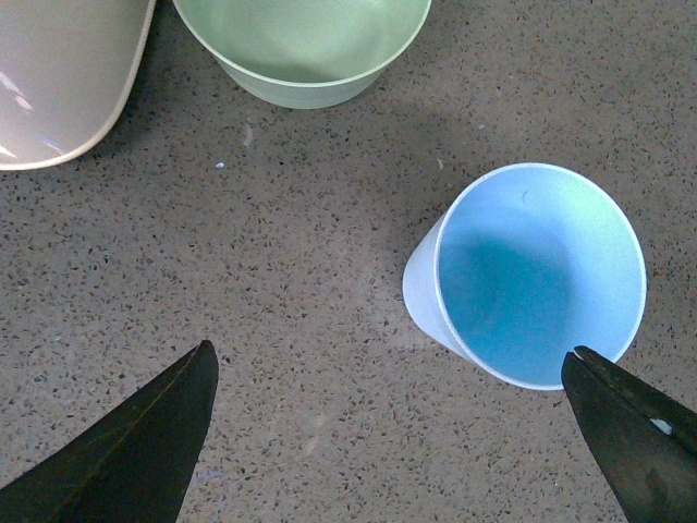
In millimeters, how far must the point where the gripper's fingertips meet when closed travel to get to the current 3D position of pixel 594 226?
110

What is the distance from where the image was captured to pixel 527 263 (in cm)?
20.0

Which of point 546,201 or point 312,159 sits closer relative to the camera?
point 546,201

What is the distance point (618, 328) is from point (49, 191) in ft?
0.824

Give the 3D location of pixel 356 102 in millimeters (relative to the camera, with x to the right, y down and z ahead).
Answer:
(5, -90, 236)

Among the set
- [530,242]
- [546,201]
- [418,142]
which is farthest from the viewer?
[418,142]

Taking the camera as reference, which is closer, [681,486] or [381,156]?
[681,486]

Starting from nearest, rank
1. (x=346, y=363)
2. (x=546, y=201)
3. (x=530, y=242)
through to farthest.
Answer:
(x=546, y=201), (x=530, y=242), (x=346, y=363)

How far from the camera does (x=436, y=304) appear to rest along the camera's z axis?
0.145 metres

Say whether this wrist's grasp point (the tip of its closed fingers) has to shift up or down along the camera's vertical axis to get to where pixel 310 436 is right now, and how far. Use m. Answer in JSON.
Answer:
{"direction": "down", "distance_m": 0.060}

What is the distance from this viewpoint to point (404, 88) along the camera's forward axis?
241mm

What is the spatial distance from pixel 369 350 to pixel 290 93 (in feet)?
0.419

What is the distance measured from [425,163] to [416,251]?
0.067 m

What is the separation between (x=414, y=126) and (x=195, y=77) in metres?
0.118

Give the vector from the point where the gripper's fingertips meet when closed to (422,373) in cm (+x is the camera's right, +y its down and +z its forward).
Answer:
(2.9, 3.2, 12.0)

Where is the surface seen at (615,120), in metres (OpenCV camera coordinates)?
(0.161, -0.089, 0.259)

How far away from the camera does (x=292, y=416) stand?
20.9cm

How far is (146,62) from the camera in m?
0.221

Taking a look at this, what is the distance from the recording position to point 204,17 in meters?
0.198

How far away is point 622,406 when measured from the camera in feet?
0.266

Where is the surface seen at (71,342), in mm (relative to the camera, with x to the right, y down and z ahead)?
(-128, 35, 199)

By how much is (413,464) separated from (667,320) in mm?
165

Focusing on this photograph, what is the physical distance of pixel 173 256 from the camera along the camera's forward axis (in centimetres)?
21.1

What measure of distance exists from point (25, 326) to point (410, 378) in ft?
0.601

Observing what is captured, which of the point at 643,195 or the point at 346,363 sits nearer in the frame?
the point at 346,363

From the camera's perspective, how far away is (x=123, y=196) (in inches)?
8.32

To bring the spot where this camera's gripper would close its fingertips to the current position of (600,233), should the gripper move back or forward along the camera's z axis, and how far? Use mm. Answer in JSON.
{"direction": "forward", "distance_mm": 60}
